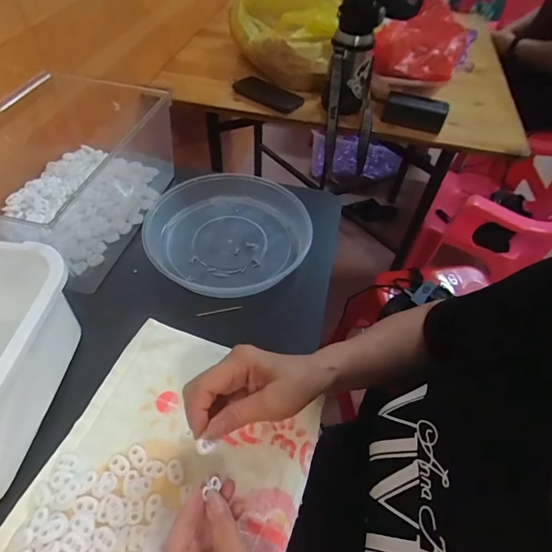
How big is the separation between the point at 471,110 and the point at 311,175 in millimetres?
1190

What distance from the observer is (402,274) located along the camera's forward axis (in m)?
0.91

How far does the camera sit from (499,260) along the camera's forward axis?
1.24 m

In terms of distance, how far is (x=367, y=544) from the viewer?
311 mm

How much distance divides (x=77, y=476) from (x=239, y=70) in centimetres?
109.9

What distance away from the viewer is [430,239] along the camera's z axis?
1.28 meters

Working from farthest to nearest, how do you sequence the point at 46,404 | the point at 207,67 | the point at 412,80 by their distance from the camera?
1. the point at 207,67
2. the point at 412,80
3. the point at 46,404

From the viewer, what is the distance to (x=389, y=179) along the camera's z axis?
1749mm

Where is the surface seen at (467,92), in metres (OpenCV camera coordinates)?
(0.574, -0.548, 1.112)

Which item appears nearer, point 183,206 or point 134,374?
point 134,374

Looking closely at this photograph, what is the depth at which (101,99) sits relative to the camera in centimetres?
69.8

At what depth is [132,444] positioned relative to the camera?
37.6 centimetres

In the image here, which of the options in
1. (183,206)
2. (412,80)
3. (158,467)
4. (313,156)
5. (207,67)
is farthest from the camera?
(313,156)

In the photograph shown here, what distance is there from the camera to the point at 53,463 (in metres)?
0.36

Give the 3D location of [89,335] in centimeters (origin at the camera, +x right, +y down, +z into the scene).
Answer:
(-24.7, 7.9, 49.2)

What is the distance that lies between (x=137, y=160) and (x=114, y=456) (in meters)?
0.49

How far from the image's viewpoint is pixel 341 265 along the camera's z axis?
1501 millimetres

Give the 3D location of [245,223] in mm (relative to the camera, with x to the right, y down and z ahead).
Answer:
(-49, -84, 591)

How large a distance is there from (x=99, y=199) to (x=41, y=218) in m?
0.08

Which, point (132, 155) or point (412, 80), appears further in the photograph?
point (412, 80)

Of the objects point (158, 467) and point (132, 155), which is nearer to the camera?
point (158, 467)

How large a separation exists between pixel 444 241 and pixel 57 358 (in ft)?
3.91

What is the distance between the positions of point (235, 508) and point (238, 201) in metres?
0.44
